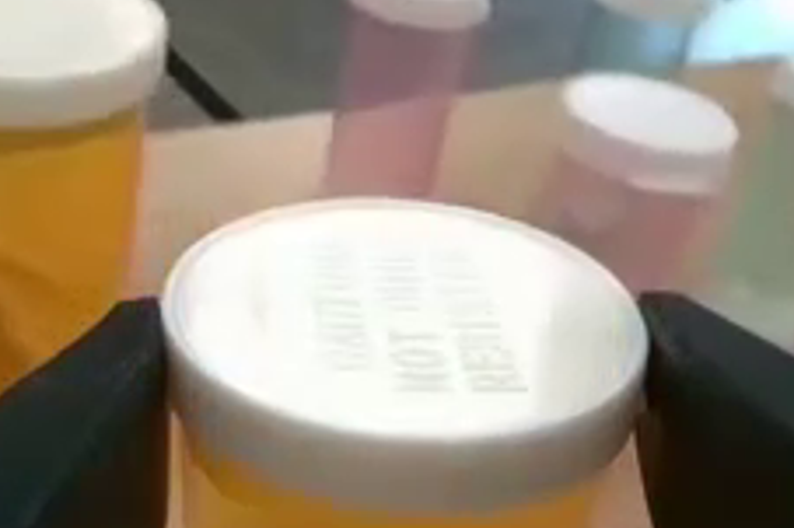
Distance of the white cap from the lens, in cm? -> About 9.6 centimeters
The white cap width, in cm? -> About 4.1 centimeters
